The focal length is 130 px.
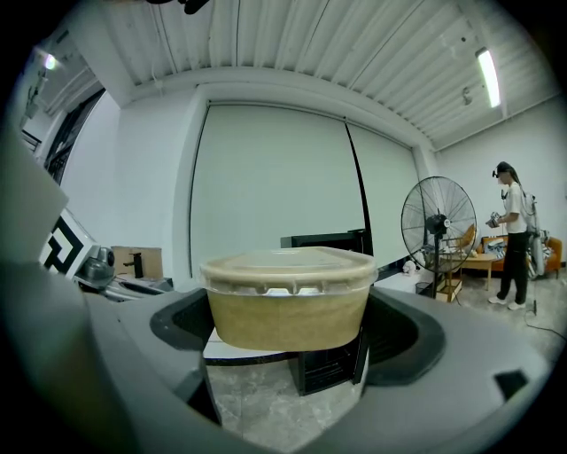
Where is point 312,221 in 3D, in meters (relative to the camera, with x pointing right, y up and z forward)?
(0.252, 0.033, 1.241)

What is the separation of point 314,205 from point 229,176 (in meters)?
0.847

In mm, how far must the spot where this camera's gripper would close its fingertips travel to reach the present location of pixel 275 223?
1066

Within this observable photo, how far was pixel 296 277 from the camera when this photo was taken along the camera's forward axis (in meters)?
0.076

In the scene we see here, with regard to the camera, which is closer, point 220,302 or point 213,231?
point 220,302

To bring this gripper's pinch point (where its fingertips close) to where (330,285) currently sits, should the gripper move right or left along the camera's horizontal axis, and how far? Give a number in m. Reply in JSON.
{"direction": "right", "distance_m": 0.035}

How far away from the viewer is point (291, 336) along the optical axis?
78 mm

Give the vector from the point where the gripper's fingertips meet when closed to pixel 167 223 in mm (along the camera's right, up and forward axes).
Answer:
(-839, 59, 675)

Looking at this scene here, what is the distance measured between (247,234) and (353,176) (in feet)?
4.371

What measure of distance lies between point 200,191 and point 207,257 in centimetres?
59.1

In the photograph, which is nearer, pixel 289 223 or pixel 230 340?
pixel 230 340

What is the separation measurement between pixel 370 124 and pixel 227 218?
2377 millimetres

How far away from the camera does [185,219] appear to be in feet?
3.213

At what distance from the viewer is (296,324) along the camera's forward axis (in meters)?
0.077

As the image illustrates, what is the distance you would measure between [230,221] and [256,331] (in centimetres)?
111.5

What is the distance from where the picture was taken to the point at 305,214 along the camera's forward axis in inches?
48.61

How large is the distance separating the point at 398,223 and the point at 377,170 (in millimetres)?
764

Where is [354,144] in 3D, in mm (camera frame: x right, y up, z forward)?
(913, 1063, 1493)

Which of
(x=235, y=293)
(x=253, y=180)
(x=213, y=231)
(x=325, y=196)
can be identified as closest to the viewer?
(x=235, y=293)

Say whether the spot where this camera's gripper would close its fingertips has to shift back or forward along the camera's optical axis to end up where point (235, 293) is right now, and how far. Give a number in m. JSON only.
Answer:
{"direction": "back", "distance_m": 0.030}

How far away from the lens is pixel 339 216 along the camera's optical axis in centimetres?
130.9

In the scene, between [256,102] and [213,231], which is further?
[256,102]

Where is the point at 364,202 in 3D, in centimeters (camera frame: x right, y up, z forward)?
(89.9, 25.2, 138.4)

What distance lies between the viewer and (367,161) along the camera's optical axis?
1.490m

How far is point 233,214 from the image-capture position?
1.104 meters

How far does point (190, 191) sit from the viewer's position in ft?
3.414

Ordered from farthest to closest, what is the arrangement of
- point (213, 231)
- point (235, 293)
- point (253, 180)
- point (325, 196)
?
1. point (325, 196)
2. point (253, 180)
3. point (213, 231)
4. point (235, 293)
